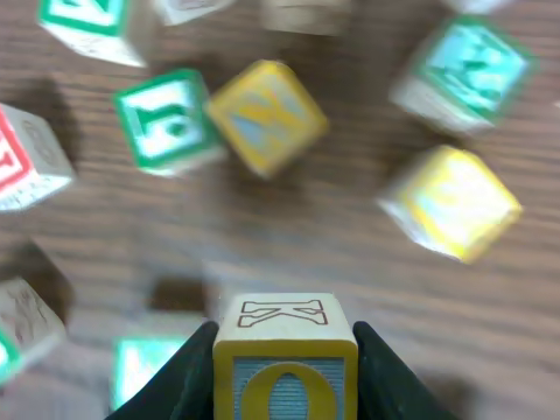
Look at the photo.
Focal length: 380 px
> For a 2 in opening, is the yellow block @ (267, 116) narrow enough? Answer yes or no.
yes
